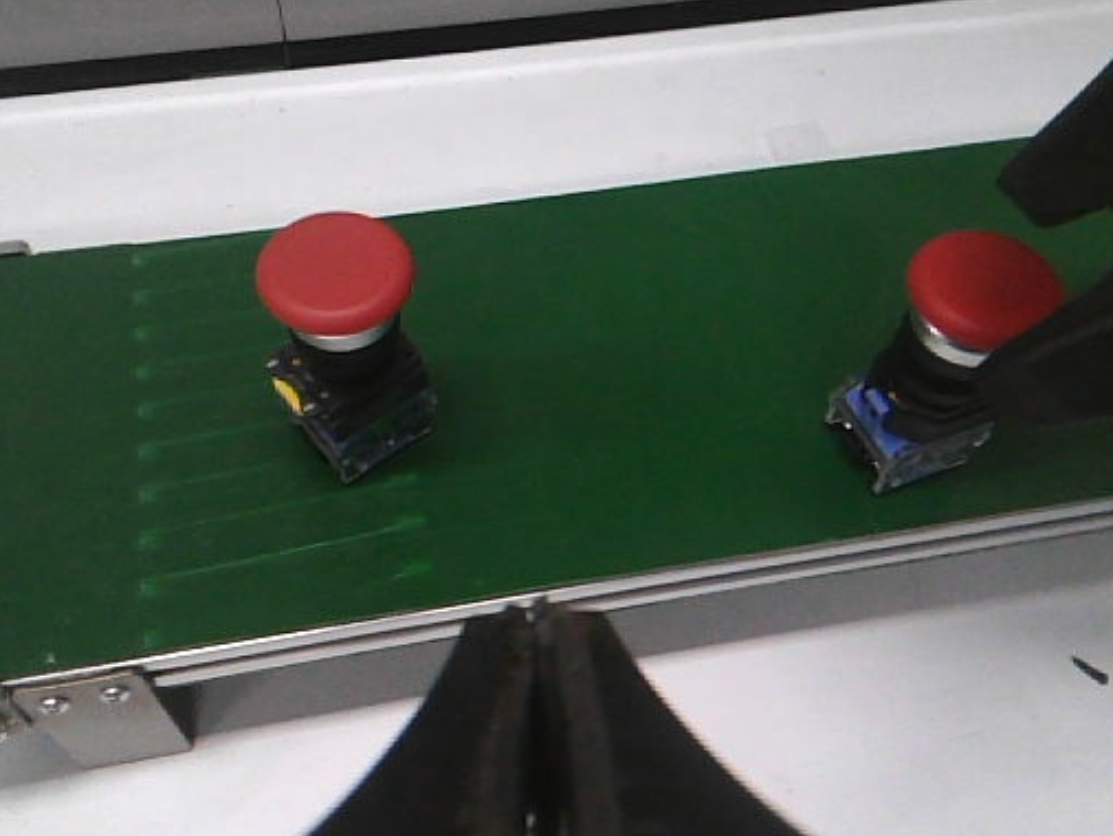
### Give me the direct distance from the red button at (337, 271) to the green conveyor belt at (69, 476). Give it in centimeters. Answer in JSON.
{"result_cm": 11.6}

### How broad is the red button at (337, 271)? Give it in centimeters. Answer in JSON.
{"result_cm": 3.7}

